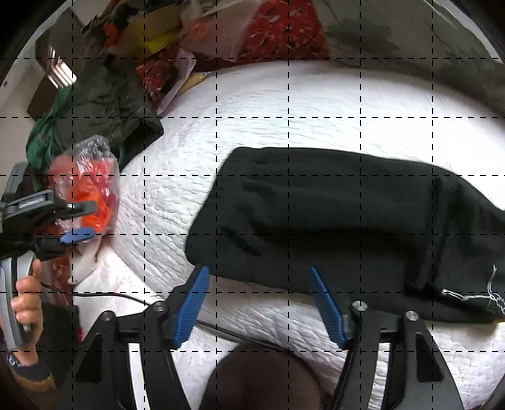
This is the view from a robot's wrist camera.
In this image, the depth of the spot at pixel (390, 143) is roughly 186 millimetres.
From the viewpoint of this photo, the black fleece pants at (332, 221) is 139 millimetres away.
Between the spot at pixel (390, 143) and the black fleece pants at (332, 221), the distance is 150 millimetres.
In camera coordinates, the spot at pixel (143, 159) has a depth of 385 millimetres.
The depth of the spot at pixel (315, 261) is 146 millimetres.
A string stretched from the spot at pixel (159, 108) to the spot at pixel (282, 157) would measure 526 millimetres.
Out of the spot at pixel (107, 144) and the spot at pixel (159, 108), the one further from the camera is the spot at pixel (159, 108).
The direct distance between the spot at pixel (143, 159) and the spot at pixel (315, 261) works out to 424 millimetres.
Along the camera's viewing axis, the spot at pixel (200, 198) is 253 millimetres out.
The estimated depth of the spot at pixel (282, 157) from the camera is 176 millimetres.
